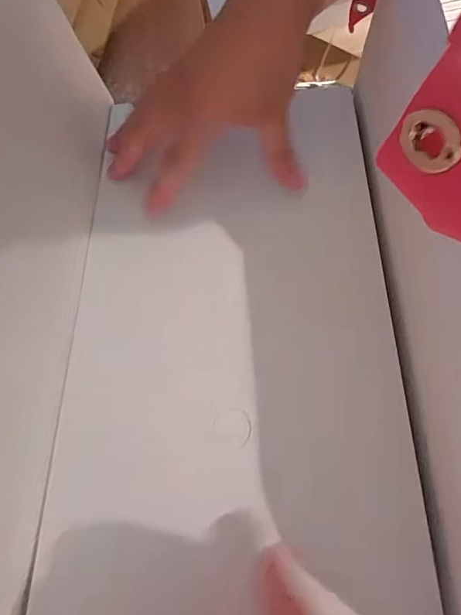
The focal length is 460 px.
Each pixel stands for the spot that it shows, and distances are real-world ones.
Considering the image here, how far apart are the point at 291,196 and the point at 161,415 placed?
15.1 cm

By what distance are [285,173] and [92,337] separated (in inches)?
6.17

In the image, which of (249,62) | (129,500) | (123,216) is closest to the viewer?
(249,62)

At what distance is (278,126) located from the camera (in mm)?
276

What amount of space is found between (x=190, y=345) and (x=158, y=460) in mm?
63

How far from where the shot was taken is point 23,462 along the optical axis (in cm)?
29.3

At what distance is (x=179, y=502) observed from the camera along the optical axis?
284mm

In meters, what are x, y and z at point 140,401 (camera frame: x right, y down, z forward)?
(-0.048, 0.047, 0.311)

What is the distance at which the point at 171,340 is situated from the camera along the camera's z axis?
0.320 meters

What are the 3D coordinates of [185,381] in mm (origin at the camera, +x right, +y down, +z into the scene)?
(-23, 37, 313)

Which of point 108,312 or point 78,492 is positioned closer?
point 78,492

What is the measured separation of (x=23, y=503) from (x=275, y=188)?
0.211 metres

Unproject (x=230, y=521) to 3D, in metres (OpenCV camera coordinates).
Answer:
(0.005, 0.097, 0.270)

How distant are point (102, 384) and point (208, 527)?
100mm

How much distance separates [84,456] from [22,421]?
0.125 ft

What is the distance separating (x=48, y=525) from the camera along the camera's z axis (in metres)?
0.286

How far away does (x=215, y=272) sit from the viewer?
31.7cm

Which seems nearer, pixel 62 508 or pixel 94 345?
pixel 62 508

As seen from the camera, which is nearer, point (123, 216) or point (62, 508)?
point (62, 508)

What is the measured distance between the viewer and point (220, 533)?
0.270 meters

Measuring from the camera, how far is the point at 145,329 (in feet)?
1.057

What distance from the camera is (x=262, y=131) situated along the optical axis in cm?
27.7

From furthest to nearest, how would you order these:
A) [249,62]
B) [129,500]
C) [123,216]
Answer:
[123,216] > [129,500] > [249,62]
